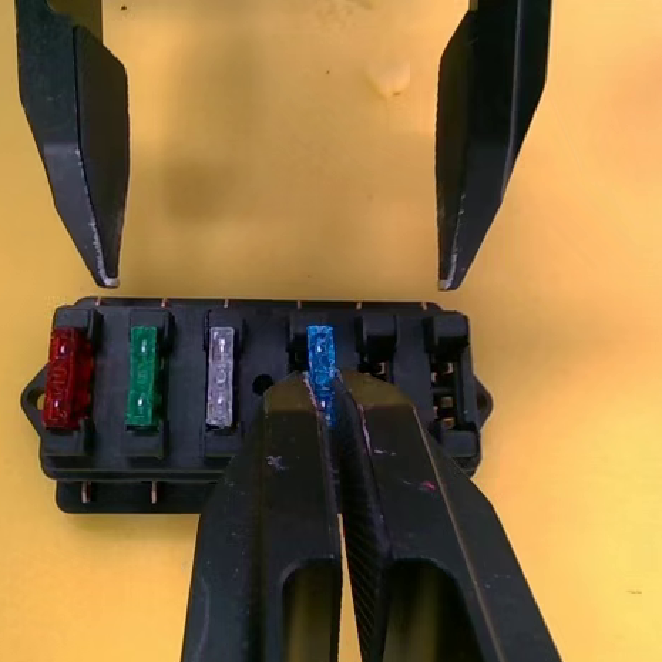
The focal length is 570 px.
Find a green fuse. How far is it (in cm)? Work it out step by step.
Pixel: (144, 338)
Opposite edges: (141, 427), (146, 328)
Apparent size = sqrt((146 - 141)^2 + (427 - 328)^2) = 99 px
True size ≈ 2.1 cm
Distance from the camera = focal length * true size / apparent size = 570 * 2.1 / 99 = 12.1 cm
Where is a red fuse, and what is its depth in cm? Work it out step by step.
Pixel: (67, 395)
Opposite edges: (63, 428), (75, 329)
Apparent size = sqrt((75 - 63)^2 + (428 - 329)^2) = 100 px
True size ≈ 2.1 cm
Distance from the camera = focal length * true size / apparent size = 570 * 2.1 / 100 = 12.0 cm
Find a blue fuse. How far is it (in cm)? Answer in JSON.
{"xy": [321, 342], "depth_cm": 11.7}
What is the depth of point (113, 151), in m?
0.121
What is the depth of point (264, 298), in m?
0.147
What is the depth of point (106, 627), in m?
0.124
